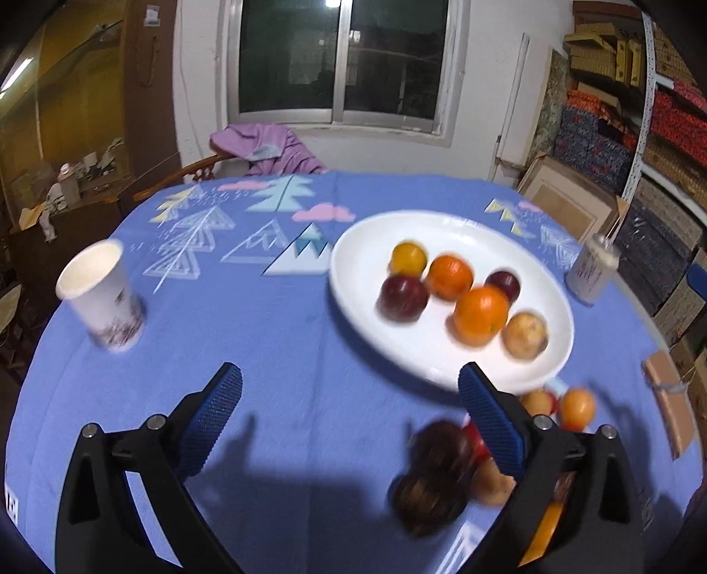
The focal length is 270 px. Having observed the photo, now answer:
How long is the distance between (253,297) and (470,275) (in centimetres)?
20.7

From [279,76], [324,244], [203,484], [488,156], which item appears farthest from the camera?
[488,156]

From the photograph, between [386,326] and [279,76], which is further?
[279,76]

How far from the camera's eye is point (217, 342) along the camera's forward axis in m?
0.21

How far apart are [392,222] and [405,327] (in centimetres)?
14.8

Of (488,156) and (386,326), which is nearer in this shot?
(386,326)

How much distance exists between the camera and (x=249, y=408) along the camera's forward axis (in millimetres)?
170

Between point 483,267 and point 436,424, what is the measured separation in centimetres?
22.5

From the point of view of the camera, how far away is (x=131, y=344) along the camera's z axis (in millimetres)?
188

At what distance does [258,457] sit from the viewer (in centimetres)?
14.4

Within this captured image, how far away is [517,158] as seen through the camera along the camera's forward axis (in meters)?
1.20

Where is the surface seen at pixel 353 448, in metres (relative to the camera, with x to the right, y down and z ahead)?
(0.003, 0.102, 0.156)

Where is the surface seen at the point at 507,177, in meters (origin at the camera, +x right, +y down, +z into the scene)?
(0.918, -0.662, 1.283)

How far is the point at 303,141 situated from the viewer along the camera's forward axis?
1150 mm

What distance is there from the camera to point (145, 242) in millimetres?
309

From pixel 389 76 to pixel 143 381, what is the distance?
149.7 centimetres

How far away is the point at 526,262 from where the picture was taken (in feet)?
0.94
